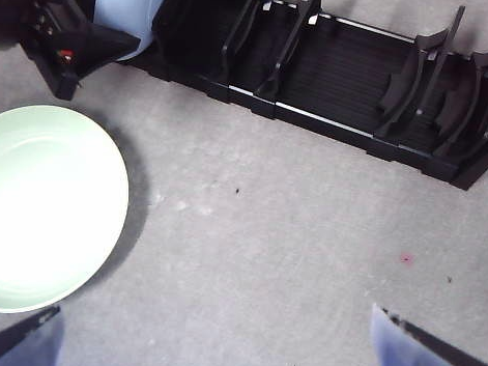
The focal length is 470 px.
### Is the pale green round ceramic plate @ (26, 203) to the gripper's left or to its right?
I'm going with left.

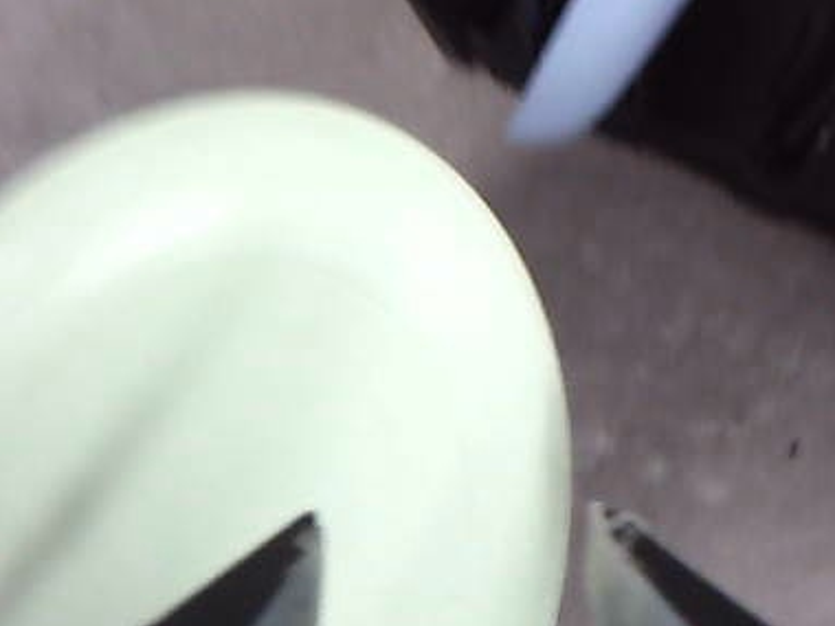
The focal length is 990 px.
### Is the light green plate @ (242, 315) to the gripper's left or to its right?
I'm going with left.

